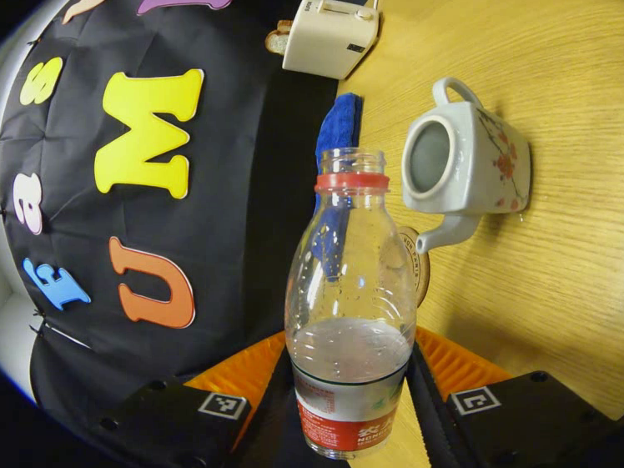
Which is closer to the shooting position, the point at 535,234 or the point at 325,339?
the point at 325,339

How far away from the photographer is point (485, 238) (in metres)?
0.15

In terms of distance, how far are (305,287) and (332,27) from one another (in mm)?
434

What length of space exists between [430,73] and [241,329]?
0.73 m

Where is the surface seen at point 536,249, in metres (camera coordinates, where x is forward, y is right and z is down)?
(0.108, 0.123, 0.012)

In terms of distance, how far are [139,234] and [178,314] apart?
0.26 metres

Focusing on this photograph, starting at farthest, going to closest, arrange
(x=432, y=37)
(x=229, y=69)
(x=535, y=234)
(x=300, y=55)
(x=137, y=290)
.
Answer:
1. (x=137, y=290)
2. (x=229, y=69)
3. (x=300, y=55)
4. (x=432, y=37)
5. (x=535, y=234)

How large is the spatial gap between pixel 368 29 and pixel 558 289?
1.503 feet

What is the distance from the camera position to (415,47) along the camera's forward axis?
9.35 inches

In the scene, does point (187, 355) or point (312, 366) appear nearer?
point (312, 366)

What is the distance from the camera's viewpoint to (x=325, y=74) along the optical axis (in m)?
0.46

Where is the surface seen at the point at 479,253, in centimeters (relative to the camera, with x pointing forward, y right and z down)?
(15.4, 11.2, 1.6)

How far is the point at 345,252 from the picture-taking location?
83 mm

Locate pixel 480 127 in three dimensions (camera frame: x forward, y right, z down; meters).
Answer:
(0.088, 0.070, -0.052)

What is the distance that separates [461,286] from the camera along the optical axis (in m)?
0.17

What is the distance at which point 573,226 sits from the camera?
85 mm

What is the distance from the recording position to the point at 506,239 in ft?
0.43

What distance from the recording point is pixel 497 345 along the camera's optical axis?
4.85 inches

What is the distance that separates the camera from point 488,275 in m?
0.14

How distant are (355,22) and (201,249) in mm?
601

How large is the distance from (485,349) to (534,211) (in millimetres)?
105

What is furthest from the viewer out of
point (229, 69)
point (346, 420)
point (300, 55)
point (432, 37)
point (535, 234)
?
point (229, 69)
